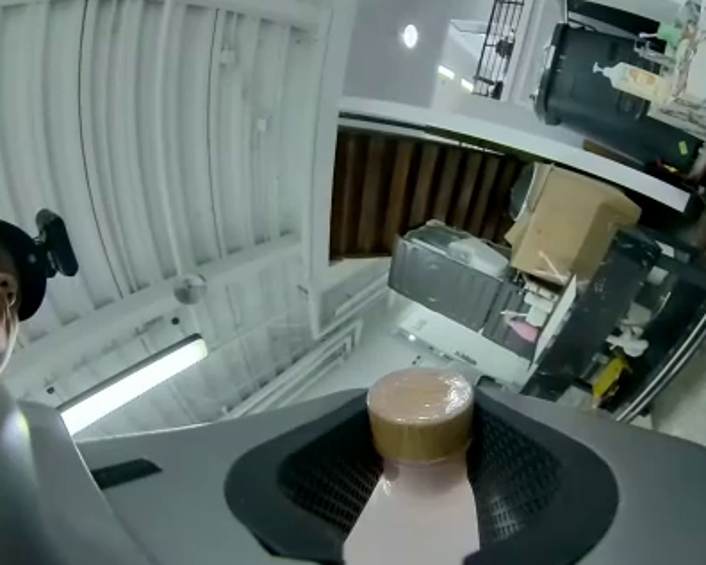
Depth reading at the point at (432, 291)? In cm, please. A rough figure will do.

~196 cm

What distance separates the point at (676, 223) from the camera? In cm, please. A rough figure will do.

~75 cm

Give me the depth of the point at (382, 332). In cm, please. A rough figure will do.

~388 cm

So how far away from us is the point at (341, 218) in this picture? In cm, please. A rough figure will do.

~253 cm

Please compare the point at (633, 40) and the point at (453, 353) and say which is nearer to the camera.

the point at (633, 40)

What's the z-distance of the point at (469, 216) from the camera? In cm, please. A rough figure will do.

~296 cm

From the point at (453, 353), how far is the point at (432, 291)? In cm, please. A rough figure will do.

~193 cm

